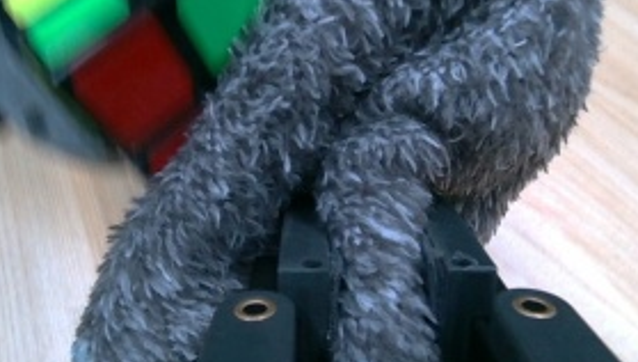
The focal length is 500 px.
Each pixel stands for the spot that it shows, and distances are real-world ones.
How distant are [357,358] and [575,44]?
67 millimetres

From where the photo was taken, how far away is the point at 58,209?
209 millimetres

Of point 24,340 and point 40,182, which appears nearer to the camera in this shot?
point 24,340

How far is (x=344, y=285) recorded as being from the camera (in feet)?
0.259

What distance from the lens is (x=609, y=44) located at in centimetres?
28.6

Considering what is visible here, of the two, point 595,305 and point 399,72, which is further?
point 595,305

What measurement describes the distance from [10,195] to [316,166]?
0.178m

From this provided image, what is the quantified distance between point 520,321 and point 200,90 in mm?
68

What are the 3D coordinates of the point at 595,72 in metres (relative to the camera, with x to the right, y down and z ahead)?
(0.152, -0.060, 0.272)

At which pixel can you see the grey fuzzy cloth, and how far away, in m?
(410, 113), 0.088 m

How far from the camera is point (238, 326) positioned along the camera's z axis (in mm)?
65

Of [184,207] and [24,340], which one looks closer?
[184,207]

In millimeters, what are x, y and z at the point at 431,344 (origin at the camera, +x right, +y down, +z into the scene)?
(17, 25, 75)

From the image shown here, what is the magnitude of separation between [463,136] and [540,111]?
16 mm

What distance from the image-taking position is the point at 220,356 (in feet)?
0.197

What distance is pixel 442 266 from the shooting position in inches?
2.99

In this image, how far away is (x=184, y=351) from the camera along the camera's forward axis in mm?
83

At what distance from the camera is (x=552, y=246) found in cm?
20.4
